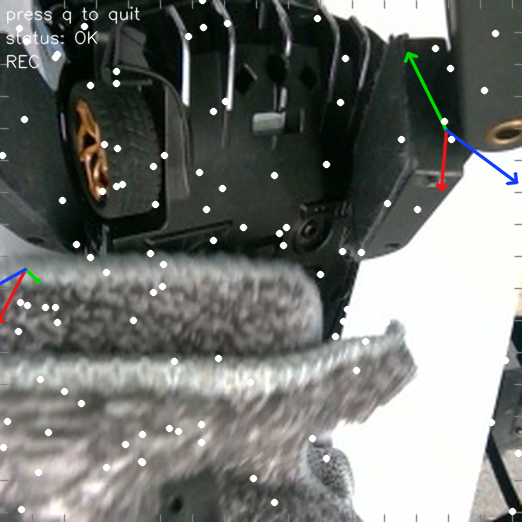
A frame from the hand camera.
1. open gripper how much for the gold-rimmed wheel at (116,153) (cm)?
1.3 centimeters
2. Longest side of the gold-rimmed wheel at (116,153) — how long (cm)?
1.9 centimeters
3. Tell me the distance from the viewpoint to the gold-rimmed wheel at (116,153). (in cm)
6.9 centimeters
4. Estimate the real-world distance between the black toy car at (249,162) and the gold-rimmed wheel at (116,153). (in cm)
2.2 centimeters
